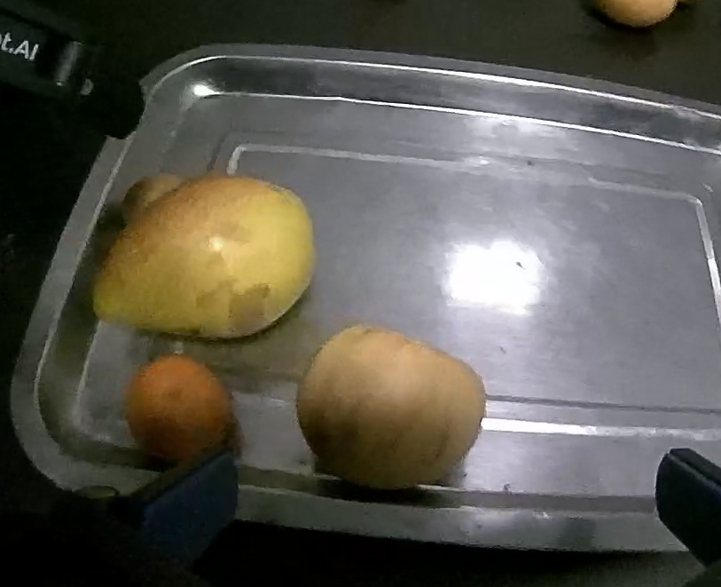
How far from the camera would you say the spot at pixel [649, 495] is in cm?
19.2
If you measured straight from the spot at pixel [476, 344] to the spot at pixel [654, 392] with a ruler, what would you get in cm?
6.6
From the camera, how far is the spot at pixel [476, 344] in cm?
22.2
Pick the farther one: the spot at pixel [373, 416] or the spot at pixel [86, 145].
spot at pixel [86, 145]
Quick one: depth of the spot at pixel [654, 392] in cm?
21.2
